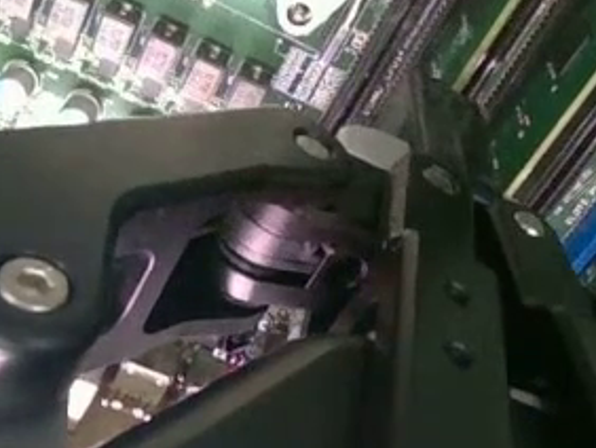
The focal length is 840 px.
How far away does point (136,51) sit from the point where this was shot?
18.5 cm
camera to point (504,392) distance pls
8.2 cm
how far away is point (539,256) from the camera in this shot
12.0 cm
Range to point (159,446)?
6.9 cm
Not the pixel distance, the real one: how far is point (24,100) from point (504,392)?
14.3 cm
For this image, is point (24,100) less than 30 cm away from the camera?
yep
